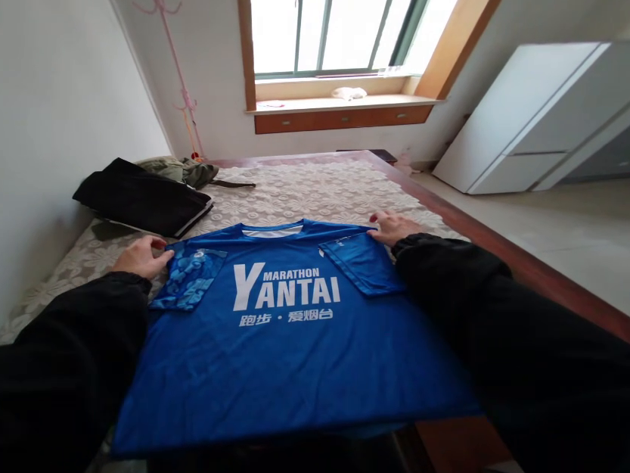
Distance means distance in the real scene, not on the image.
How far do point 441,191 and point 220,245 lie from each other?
2.615 metres

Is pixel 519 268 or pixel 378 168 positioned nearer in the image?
pixel 519 268

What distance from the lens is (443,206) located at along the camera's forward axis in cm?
79.0

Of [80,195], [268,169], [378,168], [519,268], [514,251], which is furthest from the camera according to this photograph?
[378,168]

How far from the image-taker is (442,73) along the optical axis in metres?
1.892

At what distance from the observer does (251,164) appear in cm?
89.0

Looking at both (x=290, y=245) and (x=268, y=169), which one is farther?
(x=268, y=169)

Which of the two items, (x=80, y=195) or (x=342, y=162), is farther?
(x=342, y=162)

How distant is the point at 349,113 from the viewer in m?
1.977

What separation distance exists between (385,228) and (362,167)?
0.506 m

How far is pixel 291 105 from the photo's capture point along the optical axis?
1.774m

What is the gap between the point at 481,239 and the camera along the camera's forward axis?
0.666m

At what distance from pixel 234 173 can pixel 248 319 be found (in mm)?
655

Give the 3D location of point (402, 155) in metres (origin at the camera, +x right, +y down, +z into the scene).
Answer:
(0.819, -1.053, 2.507)

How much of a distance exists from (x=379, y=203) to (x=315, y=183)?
217 mm

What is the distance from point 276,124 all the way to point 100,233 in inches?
72.23

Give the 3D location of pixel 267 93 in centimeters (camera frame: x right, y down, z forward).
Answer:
(-36.4, -148.9, 170.8)

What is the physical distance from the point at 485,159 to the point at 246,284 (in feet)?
7.824

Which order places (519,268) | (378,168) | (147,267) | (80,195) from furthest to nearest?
1. (378,168)
2. (519,268)
3. (80,195)
4. (147,267)

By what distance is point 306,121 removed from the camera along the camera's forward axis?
1909 mm

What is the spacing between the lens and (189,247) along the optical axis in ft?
1.647

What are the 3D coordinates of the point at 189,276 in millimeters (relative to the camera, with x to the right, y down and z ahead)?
(-251, 109, 440)

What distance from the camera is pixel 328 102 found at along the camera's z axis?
1.910 metres
